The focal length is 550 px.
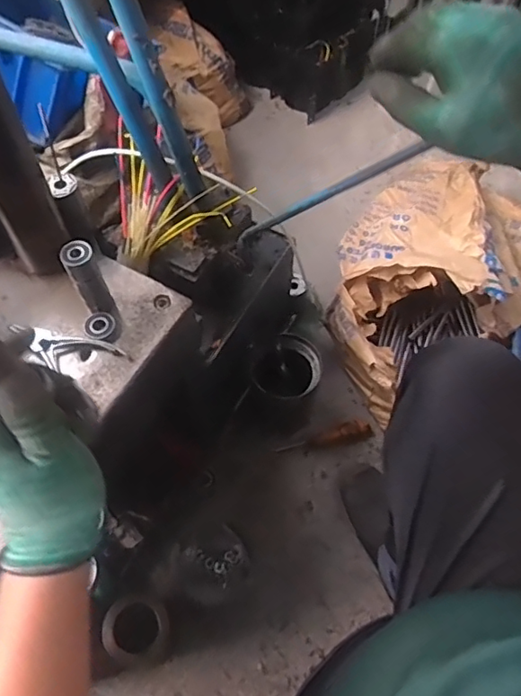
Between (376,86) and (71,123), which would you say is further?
(71,123)

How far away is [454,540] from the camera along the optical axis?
520 millimetres

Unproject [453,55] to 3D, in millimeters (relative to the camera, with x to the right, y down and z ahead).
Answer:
(123, -186, 344)

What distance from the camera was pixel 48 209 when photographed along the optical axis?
590mm

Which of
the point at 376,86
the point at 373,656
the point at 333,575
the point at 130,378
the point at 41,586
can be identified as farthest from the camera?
the point at 333,575

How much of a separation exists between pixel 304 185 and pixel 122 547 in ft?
2.729

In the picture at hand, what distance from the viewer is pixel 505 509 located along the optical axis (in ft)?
1.640

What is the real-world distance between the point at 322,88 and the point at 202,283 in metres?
0.890

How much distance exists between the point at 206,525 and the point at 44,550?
60.9 cm

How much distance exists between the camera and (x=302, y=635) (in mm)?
858

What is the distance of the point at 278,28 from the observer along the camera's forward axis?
1.315 m

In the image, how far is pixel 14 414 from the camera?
32.4 cm

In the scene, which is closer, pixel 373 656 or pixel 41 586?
pixel 41 586

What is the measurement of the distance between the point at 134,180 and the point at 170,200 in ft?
0.178

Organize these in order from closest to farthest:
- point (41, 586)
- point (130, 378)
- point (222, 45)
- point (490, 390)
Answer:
point (41, 586), point (490, 390), point (130, 378), point (222, 45)

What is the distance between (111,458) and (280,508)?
0.299 metres

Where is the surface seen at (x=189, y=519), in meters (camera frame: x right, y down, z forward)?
(-0.118, 0.286, 0.926)

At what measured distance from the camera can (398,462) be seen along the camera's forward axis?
1.859ft

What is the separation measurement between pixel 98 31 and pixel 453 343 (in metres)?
0.497

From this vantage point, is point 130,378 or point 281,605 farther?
point 281,605

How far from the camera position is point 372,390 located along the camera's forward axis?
0.988 meters

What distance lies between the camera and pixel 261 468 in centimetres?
97.6

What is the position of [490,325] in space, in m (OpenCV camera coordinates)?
(0.413, -0.041, 0.980)
